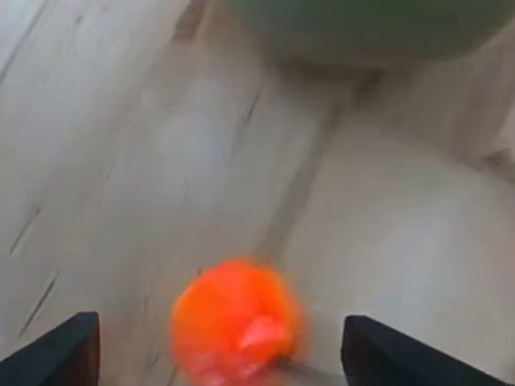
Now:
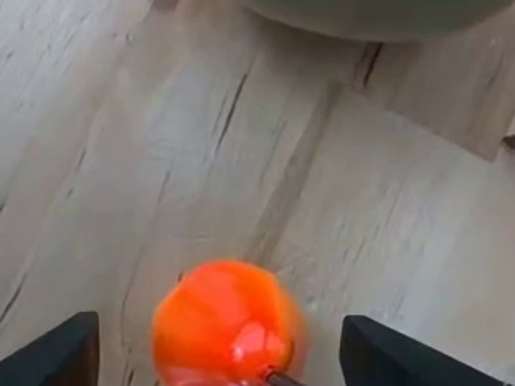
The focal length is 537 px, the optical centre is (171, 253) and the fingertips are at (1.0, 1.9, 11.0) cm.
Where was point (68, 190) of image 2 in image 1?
[98, 197]
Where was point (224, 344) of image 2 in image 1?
[236, 334]
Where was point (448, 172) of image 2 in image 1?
[438, 185]
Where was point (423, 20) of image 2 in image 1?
[413, 48]
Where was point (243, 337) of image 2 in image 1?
[253, 328]
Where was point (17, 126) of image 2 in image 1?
[53, 139]
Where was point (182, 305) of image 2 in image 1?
[199, 300]
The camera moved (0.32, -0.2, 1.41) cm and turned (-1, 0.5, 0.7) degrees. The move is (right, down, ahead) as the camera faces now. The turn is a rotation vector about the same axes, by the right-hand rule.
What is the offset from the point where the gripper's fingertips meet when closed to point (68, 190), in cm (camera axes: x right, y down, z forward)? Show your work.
In image 1: (98, 197)
Lens distortion: small
With the camera's turn undone = (98, 197) rotated by (1, -0.5, -0.7) degrees = (92, 188)
Disparity in x = 92 - 68 = 24 px
Pixels from centre = 92 - 171 = -79 px
Depth = (focal length · move right - pixels from centre · move ahead) / disparity = (537 · 0.32 - (-79) · 1.41) / 24 = (171.84 - (-111.39)) / 24 = 283.23 / 24 = 11.8 cm
Right of the camera = (x - centre x) · depth / focal length = (68 - 171) · 11.8 / 537 = -2.3 cm
Down from the camera = (y - centre y) · depth / focal length = (190 - 253) · 11.8 / 537 = -1.4 cm
Offset = (right, down, depth) - fingertips = (-2.3, -1.4, 11.8) - (1.0, 1.9, 11.0) = (-3.3, -3.3, 0.8) cm
Between the fingers? no
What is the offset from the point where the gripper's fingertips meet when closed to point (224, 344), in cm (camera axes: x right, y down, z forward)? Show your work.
In image 1: (236, 334)
Lens distortion: small
With the camera's turn undone = (236, 334) rotated by (1, -0.5, -0.7) degrees = (232, 324)
Disparity in y = 324 - 344 = -20 px
Pixels from centre = 324 - 253 = 71 px
Depth = (focal length · move down - pixels from centre · move ahead) / disparity = (537 · (-0.2) - 71 · 1.41) / (-20) = (-107.4 - 100.11) / (-20) = -207.51 / (-20) = 10.4 cm
Right of the camera = (x - centre x) · depth / focal length = (224 - 171) · 10.4 / 537 = 1.0 cm
Down from the camera = (y - centre y) · depth / focal length = (344 - 253) · 10.4 / 537 = 1.8 cm
Offset = (right, down, depth) - fingertips = (1.0, 1.8, 10.4) - (1.0, 1.9, 11.0) = (0.0, -0.1, -0.6) cm
Between the fingers? yes
